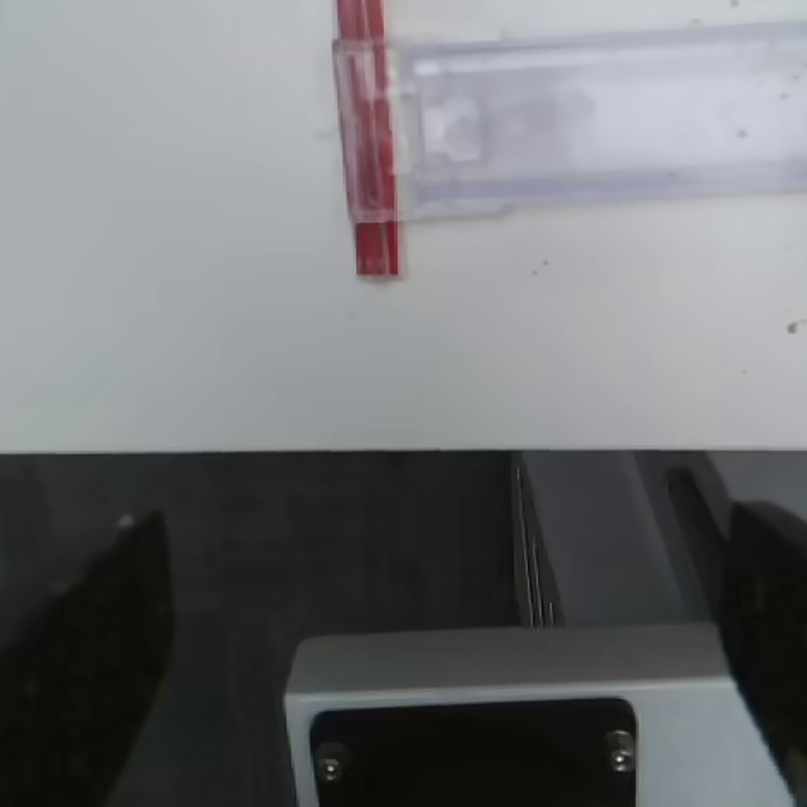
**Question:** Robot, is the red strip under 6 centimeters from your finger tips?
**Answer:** no

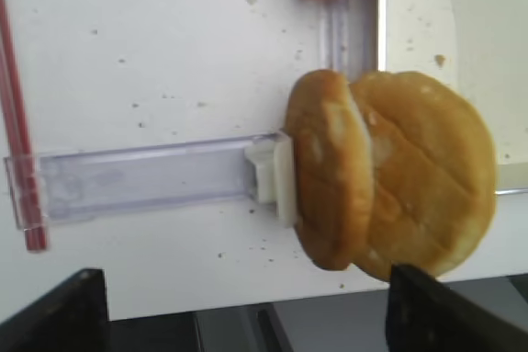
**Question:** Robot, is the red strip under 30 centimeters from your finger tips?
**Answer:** yes

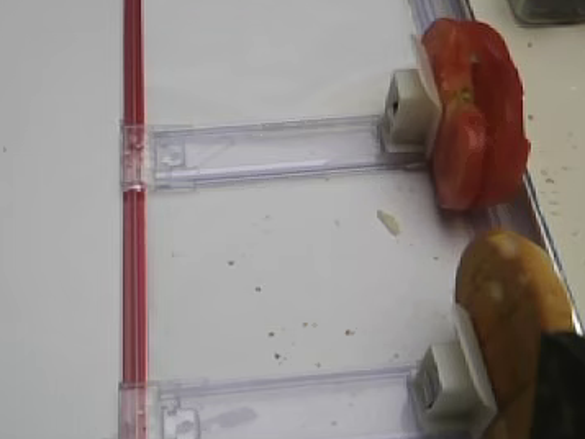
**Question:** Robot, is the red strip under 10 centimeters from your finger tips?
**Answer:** no

